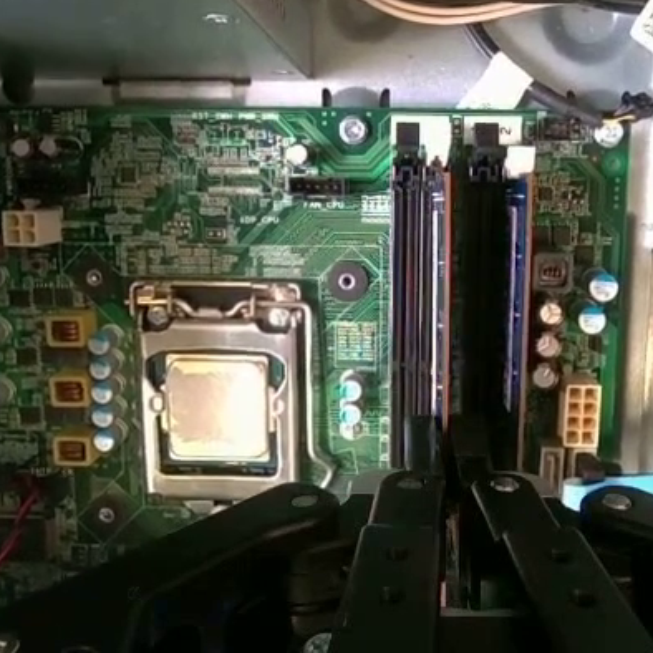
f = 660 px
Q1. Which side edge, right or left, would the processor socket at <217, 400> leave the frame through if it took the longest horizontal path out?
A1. right

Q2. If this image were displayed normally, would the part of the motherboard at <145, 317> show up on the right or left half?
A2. left

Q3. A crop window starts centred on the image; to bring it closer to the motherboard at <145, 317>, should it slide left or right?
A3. left

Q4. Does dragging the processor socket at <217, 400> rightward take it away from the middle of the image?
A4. no

